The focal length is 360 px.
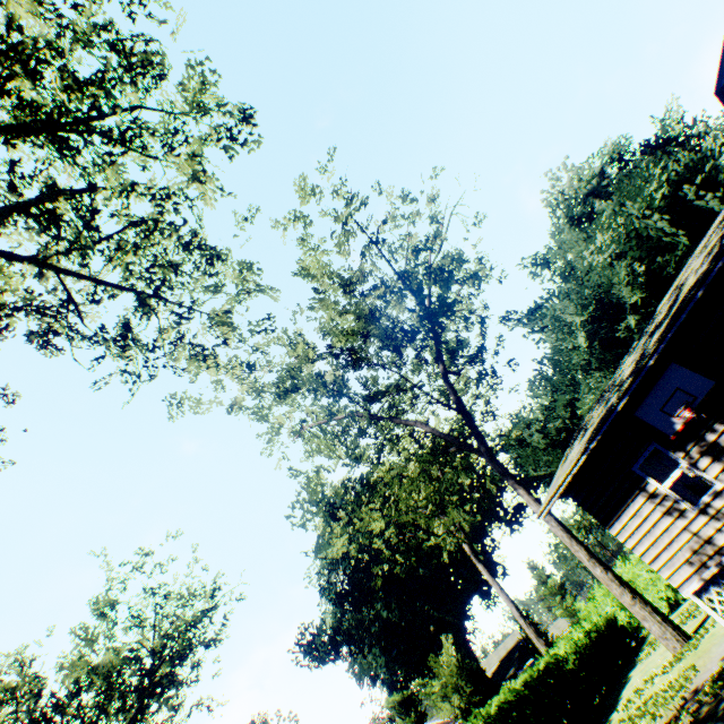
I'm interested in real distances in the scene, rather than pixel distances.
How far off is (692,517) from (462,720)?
1345 centimetres

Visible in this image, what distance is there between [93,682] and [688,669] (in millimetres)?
40782

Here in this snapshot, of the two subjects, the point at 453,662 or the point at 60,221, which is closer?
the point at 60,221

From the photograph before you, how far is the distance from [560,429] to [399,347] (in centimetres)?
4334

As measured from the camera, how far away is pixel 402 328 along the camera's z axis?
2031 cm

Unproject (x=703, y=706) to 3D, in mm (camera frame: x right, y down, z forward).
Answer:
(6378, 6442, 6770)

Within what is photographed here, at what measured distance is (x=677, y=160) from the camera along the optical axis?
1268 inches

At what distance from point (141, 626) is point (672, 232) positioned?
53313 millimetres

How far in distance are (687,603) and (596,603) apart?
5179mm

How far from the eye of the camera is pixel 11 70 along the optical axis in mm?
8656

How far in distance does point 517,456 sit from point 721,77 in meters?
56.1

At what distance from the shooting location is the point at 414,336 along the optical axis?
1919 cm

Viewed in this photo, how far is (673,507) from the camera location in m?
9.64

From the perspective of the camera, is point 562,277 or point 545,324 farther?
point 562,277

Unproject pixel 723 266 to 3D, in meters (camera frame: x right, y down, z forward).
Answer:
(7.88, -2.08, 7.89)

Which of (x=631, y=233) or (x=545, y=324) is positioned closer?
(x=631, y=233)

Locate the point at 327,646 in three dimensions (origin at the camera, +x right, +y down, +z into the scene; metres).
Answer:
(-3.70, 30.48, 38.78)

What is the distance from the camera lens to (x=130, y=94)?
11172mm

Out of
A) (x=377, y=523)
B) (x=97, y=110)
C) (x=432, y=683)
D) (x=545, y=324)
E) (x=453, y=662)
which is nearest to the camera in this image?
(x=97, y=110)

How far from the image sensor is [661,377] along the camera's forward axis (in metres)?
9.43

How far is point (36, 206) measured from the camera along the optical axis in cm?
902

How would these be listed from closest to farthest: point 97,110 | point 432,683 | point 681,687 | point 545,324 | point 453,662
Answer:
point 97,110, point 681,687, point 453,662, point 545,324, point 432,683

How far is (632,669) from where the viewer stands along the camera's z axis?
15.9m
